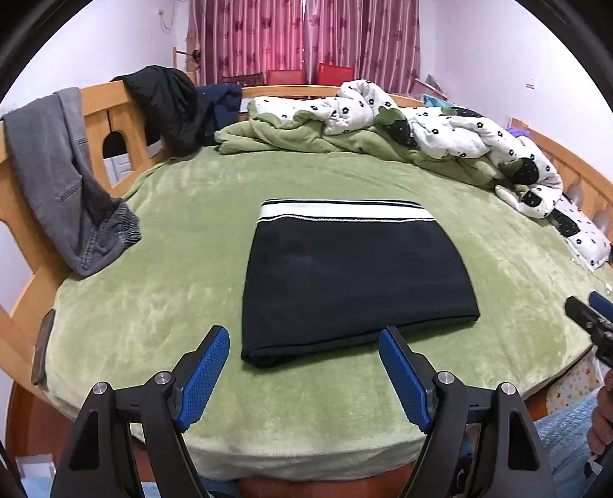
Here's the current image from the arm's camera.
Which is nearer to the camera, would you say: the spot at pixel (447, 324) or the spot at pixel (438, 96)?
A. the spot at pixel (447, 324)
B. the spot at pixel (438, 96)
A
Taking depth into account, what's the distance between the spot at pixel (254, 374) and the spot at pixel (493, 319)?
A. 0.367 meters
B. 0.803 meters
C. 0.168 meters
A
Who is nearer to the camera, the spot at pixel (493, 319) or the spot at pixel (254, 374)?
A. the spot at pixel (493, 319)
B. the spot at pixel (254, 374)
B
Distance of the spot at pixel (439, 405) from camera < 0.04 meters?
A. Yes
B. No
B
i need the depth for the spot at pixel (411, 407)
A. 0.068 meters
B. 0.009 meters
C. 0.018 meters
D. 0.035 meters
A
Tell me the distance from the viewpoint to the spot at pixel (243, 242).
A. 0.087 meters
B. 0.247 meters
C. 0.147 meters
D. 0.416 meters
D
